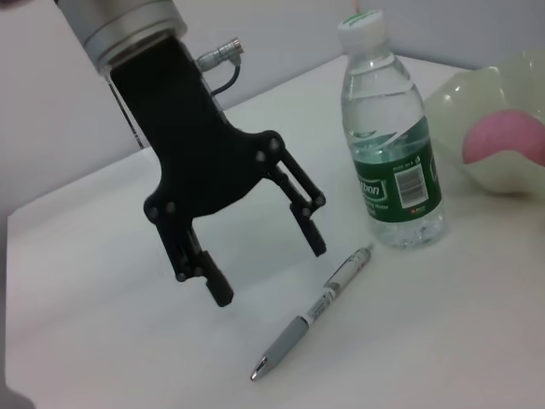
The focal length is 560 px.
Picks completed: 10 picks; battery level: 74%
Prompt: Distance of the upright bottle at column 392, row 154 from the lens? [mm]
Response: 405 millimeters

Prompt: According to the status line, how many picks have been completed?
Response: 10 picks

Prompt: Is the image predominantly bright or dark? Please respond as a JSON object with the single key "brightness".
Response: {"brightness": "bright"}

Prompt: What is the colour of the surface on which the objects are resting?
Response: White

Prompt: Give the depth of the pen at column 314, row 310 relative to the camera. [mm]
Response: 411 millimeters

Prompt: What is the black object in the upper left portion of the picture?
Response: A robotic gripper

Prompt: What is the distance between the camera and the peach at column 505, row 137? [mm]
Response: 442 millimeters

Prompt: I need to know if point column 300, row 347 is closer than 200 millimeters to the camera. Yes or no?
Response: no

